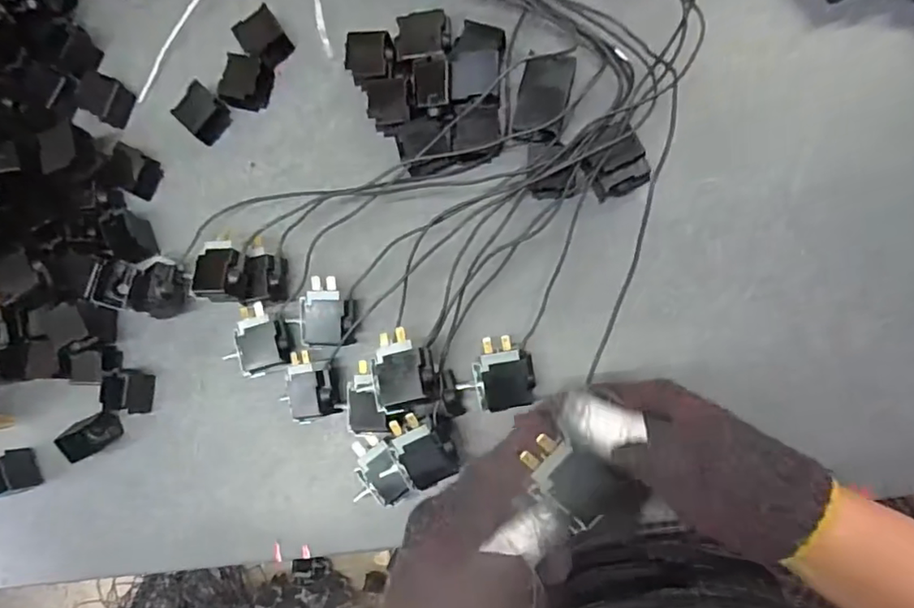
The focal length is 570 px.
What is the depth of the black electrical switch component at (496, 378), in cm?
44.7
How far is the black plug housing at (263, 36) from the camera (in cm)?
49.5
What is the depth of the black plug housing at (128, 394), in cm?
50.5
